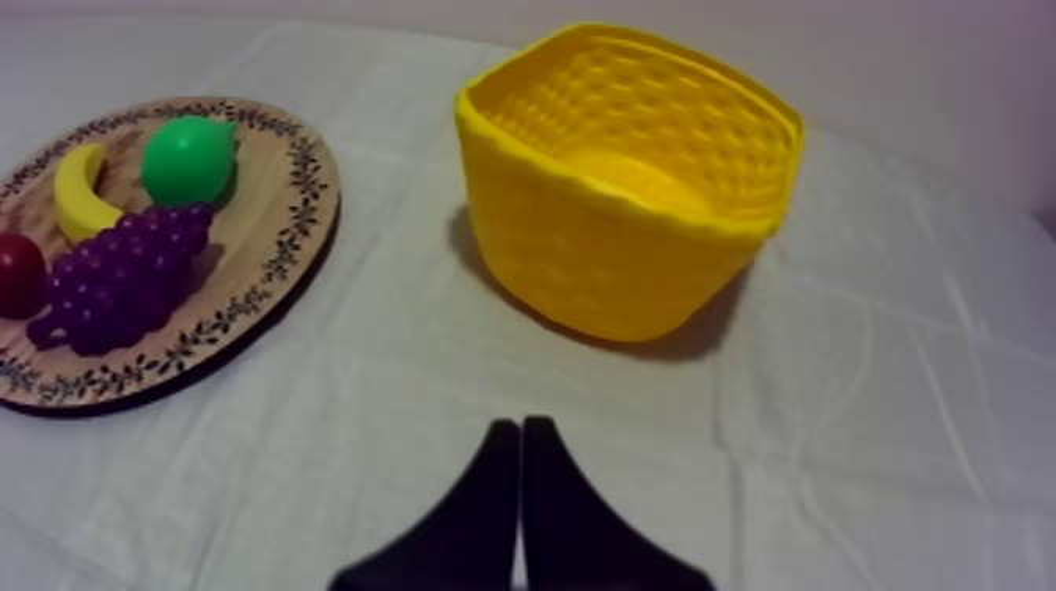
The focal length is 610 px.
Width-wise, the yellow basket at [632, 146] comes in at 6.2 inches.
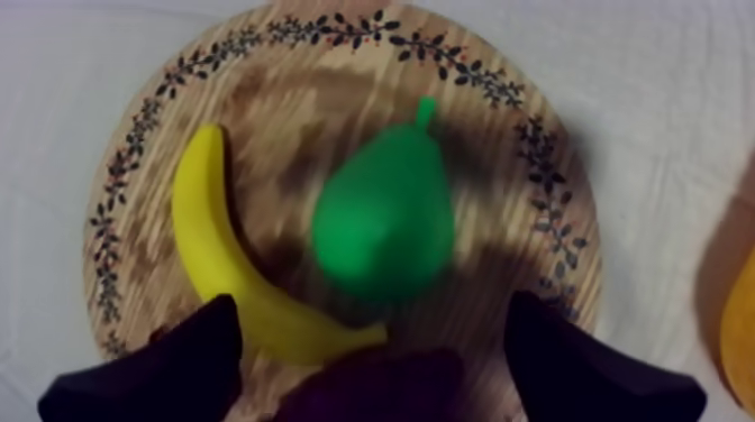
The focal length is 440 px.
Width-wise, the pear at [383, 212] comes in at 2.4 inches.
